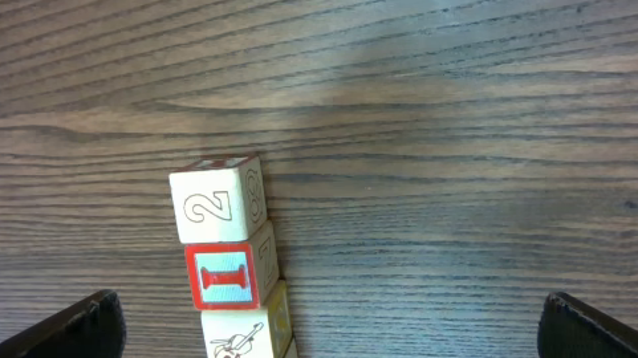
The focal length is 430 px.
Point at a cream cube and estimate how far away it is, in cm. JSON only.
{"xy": [216, 186], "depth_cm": 17.2}
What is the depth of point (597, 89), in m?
0.170
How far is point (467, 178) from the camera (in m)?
0.185
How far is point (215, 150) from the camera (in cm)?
20.1
